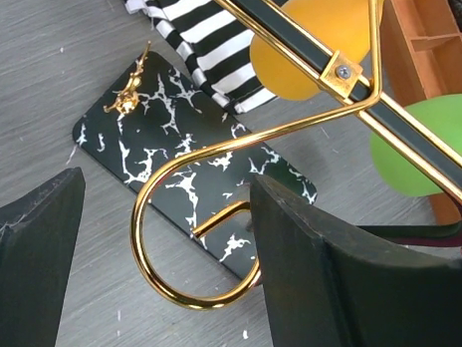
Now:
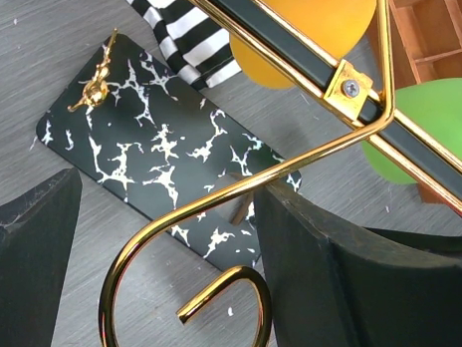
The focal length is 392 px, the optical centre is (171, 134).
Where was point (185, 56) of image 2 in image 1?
[214, 86]
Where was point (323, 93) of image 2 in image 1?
moved
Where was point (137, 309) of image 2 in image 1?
[155, 323]
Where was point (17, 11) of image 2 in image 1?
[64, 41]
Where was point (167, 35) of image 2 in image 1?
[198, 67]
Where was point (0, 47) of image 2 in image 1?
[47, 71]
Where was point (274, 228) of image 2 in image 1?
on the gripper
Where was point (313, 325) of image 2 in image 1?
on the gripper
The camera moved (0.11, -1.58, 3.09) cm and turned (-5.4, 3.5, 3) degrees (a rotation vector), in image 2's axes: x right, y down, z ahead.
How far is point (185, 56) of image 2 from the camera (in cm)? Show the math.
In image 1: (214, 86)
Lens distortion: small
With the camera's turn undone = (214, 86) rotated by (5.4, -3.5, -3) degrees = (187, 47)
Parallax in y = 47 - 56 = -9 px, too small to triangulate
Depth ~ 42.4 cm
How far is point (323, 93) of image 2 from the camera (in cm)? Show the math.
In image 1: it moved, so can't triangulate
Depth ~ 14.7 cm
